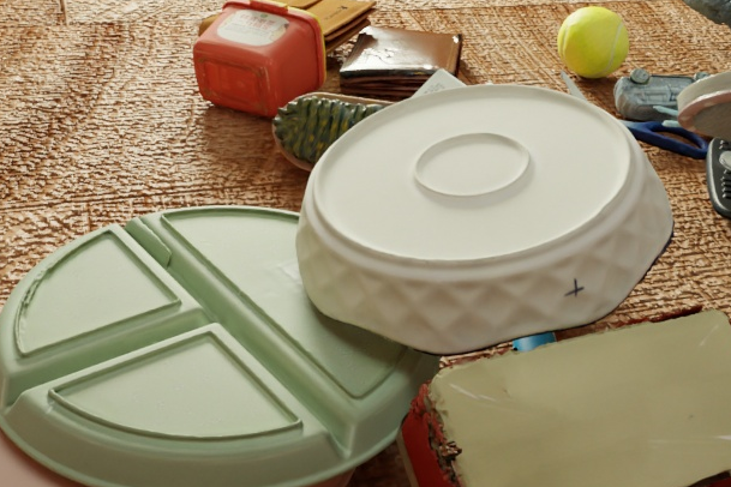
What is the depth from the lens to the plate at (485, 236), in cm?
59.5
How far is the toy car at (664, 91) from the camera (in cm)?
94.1
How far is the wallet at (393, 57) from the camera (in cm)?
98.0
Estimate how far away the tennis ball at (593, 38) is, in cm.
100.9
